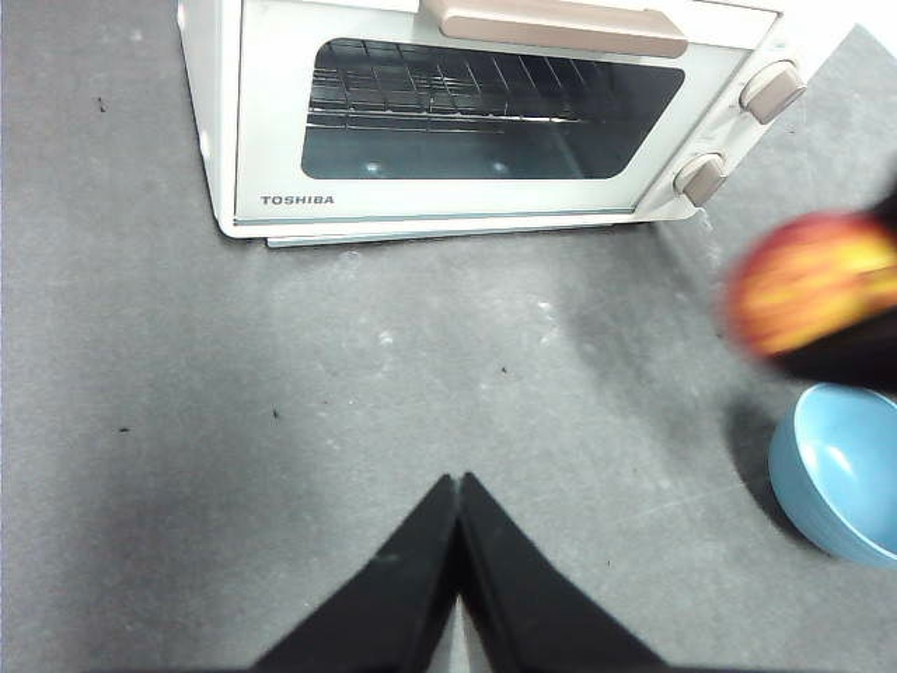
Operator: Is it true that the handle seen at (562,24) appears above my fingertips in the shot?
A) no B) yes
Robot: B)
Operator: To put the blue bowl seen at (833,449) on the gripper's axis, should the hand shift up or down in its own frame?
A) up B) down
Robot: B)
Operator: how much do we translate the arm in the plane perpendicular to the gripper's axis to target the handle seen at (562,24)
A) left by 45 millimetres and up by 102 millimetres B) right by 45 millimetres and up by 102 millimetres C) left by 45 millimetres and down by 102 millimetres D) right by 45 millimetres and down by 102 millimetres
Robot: B)
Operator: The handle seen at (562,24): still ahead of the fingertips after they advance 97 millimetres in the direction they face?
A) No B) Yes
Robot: B)
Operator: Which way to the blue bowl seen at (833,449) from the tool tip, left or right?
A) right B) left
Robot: A)
